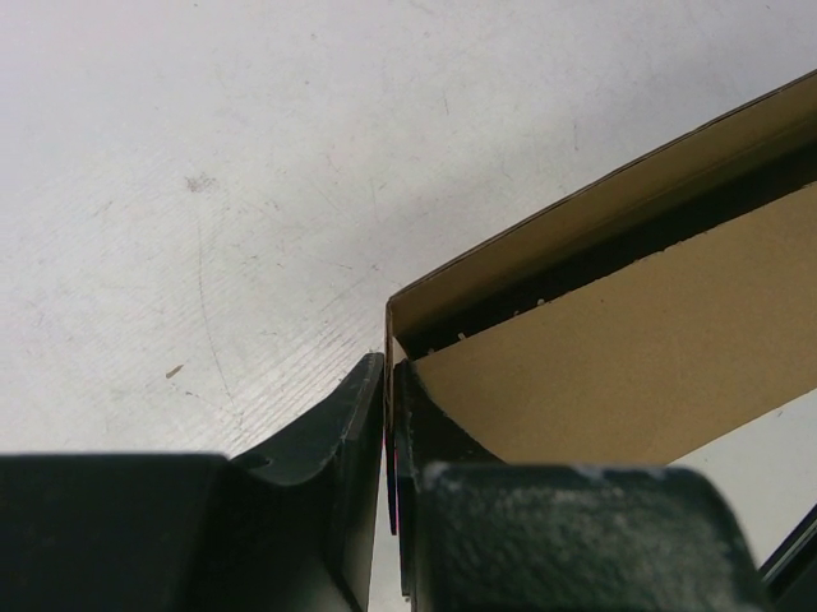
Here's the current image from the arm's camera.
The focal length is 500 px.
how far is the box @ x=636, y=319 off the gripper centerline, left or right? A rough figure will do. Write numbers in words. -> Right three inches.
